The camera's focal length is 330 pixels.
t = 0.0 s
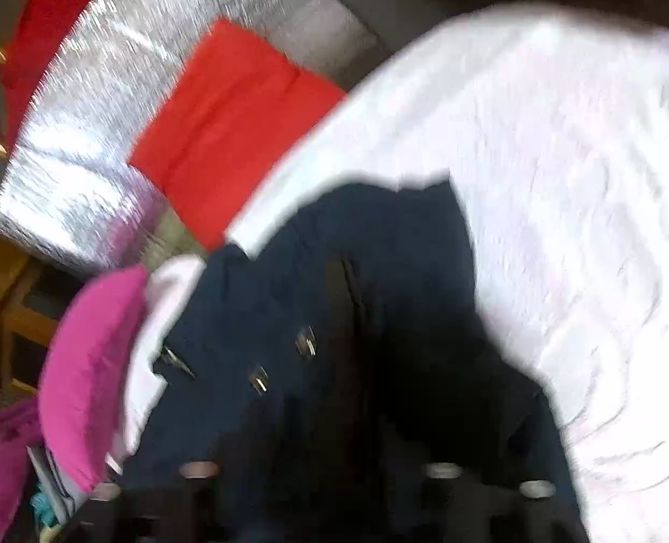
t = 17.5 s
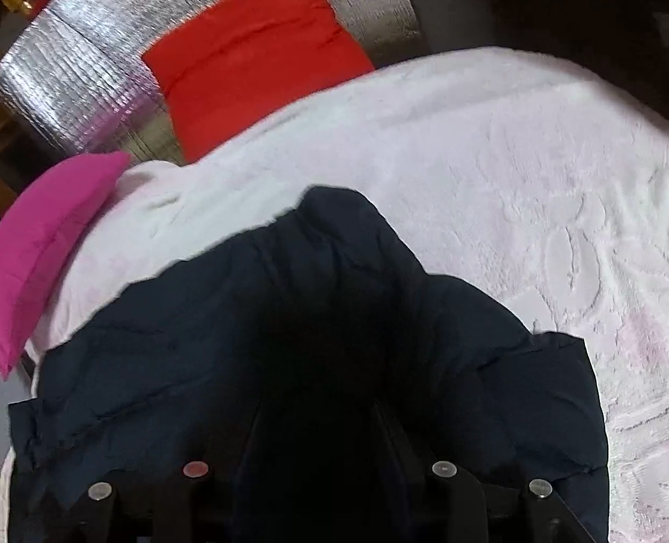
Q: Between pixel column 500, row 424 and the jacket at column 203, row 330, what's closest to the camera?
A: Pixel column 500, row 424.
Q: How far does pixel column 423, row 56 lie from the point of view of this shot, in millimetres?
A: Approximately 697 millimeters.
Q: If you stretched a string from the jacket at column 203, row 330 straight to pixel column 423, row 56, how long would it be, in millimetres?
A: Approximately 850 millimeters.
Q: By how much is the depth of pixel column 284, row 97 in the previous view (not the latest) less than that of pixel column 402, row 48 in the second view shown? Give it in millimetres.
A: 155 millimeters.
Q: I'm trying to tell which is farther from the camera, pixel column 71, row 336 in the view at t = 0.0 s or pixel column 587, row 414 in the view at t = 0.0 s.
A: Pixel column 71, row 336 in the view at t = 0.0 s.
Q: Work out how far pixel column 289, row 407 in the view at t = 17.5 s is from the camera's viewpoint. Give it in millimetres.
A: Approximately 130 millimeters.
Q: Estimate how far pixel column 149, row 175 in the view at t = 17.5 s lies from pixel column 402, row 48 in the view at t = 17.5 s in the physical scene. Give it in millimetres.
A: Approximately 651 millimeters.
